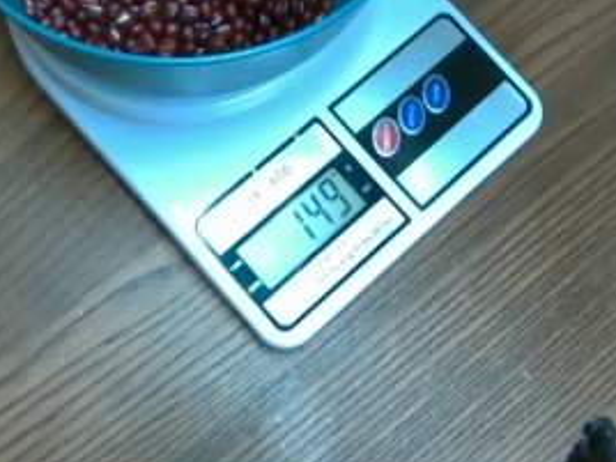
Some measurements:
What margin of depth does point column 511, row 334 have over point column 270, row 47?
Approximately 0.092 m.
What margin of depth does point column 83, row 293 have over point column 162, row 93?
Approximately 0.050 m.
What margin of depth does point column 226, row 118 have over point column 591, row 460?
Approximately 0.198 m.
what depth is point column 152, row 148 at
Its depth is about 0.289 m.
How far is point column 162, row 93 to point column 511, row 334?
roughly 0.167 m
